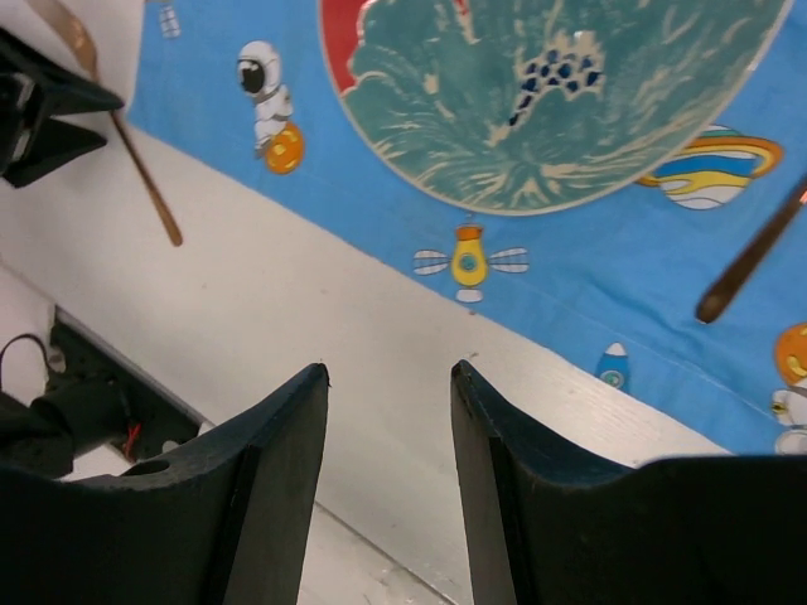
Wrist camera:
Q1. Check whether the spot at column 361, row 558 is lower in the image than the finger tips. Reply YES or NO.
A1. YES

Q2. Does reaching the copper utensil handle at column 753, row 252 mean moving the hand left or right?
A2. right

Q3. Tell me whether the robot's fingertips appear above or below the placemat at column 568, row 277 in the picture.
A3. below

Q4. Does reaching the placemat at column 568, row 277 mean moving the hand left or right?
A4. right

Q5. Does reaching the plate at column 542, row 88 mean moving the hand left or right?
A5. right

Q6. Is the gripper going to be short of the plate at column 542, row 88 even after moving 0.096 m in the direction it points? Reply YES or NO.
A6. YES

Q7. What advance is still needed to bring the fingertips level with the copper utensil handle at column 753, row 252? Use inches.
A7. 3.2 in

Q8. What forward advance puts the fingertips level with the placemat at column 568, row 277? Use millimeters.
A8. 101 mm

